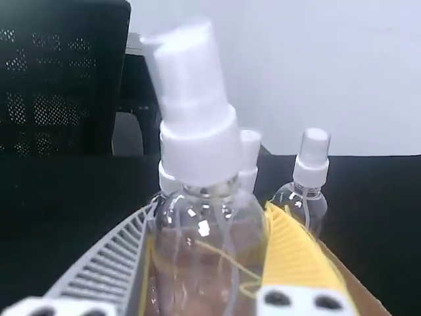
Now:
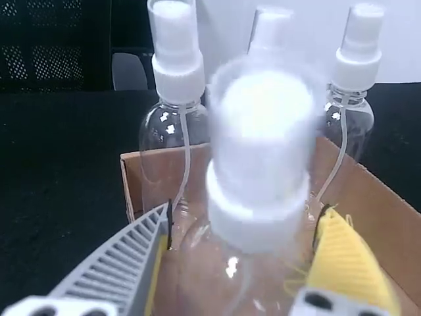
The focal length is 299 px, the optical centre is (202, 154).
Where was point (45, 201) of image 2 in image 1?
[50, 262]
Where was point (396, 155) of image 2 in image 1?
[362, 226]
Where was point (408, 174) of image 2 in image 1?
[372, 245]
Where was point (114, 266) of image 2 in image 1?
on the gripper
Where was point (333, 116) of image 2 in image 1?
[296, 204]
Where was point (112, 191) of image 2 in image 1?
hidden
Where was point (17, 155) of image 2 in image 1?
[26, 216]
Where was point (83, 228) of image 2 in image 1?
hidden
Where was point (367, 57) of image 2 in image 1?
[318, 165]
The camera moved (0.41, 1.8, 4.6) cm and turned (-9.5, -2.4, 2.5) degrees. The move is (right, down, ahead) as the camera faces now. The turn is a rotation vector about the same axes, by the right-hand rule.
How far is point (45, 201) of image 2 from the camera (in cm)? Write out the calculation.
In image 1: (50, 262)
Lens distortion: small
With the camera's turn undone = (50, 262) rotated by (9.5, 2.4, -2.5) degrees = (75, 213)
Disparity in x = 75 − 45 = 30 px
Pixels from centre = 75 − 202 = -127 px
Depth = (focal length × move right − pixels from centre × move ahead) ÷ disparity = (299 × 0.41 − (-127) × 4.6) ÷ 30 = (122.59 − (-584.2)) ÷ 30 = 706.79 ÷ 30 = 23.6 cm
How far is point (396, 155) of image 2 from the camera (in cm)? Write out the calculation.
In image 1: (362, 226)
Lens distortion: small
With the camera's turn undone = (362, 226) rotated by (9.5, 2.4, -2.5) degrees = (376, 169)
Disparity in x = 376 − 396 = -20 px
Pixels from centre = 376 − 202 = 174 px
Depth = (focal length × move right − pixels from centre × move ahead) ÷ disparity = (299 × 0.41 − 174 × 4.6) ÷ (-20) = (122.59 − 800.4) ÷ (-20) = -677.81 ÷ (-20) = 33.9 cm
